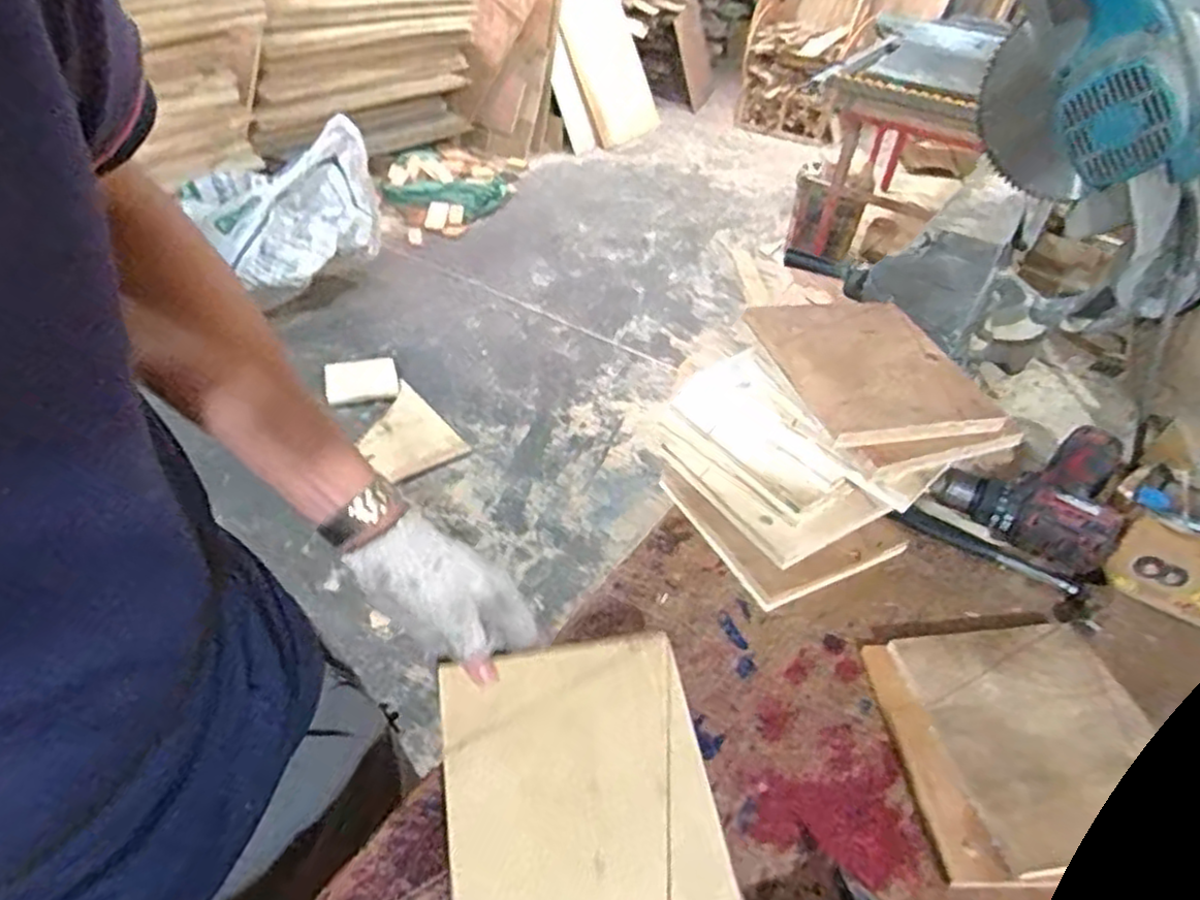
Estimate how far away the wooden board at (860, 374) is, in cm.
63.5
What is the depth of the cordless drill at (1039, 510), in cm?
71.1
